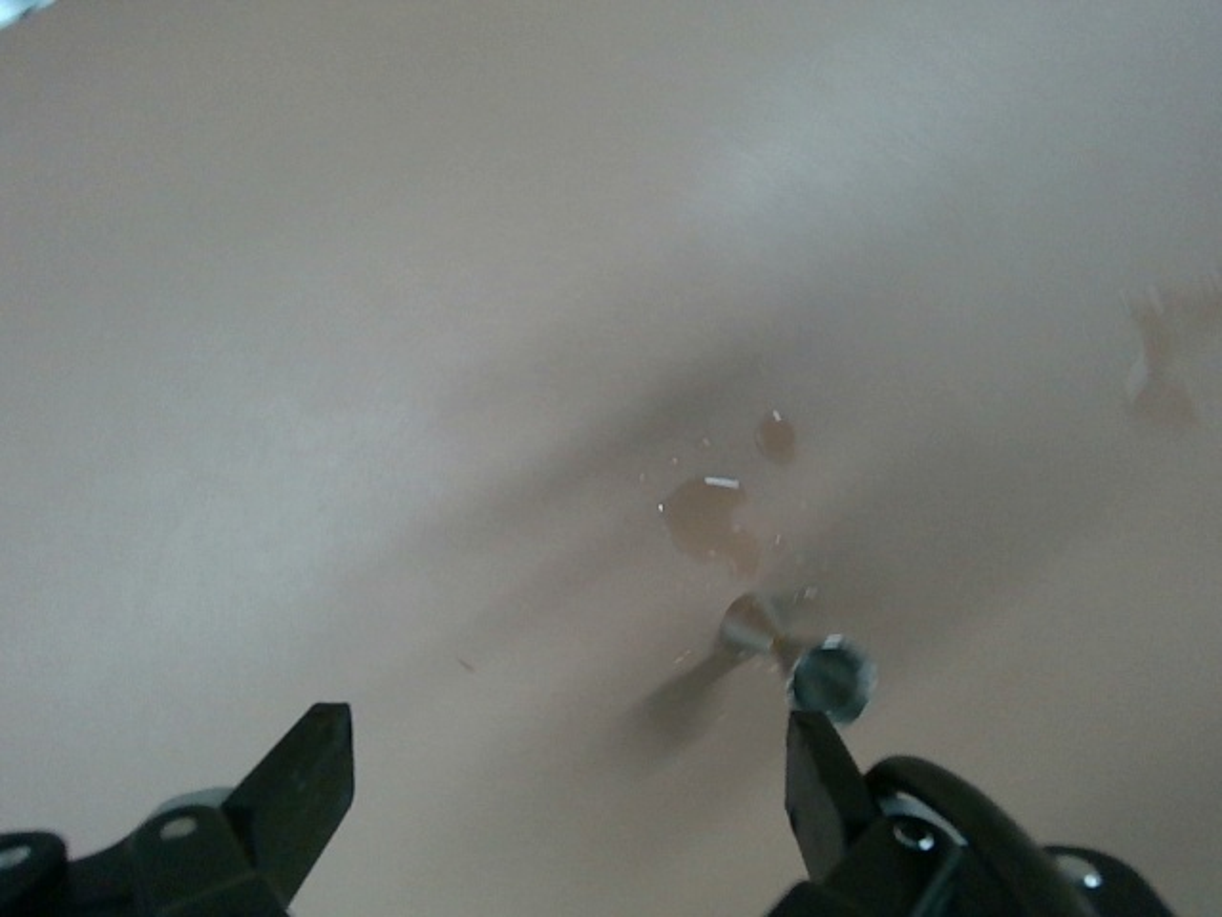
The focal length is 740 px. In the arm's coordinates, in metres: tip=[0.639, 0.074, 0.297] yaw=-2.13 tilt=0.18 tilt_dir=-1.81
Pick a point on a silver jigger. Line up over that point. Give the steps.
Silver jigger: at (757, 619)
Where the gripper would land: (521, 551)
Gap right in the image ≈ 0.155 m
Gap up in the image ≈ -0.054 m
Image right, in the arm's axes = (cos(yaw), sin(yaw)) = (cos(-2.13), sin(-2.13)) = (-0.531, -0.848)
Image up, in the arm's axes = (-sin(yaw), cos(yaw)) = (0.848, -0.531)
Move = gap right * image right + gap up * image up = 0.155 * (-0.531, -0.848) + (-0.054) * (0.848, -0.531) = (-0.128, -0.103) m
Target = tip + move = (0.639, 0.074) + (-0.128, -0.103) = (0.511, -0.029) m
Length of the move = sqrt((-0.128)^2 + (-0.103)^2) = 0.164 m
Lined up to begin with (within 0.02 m)? 0.164 >= 0.02, so no
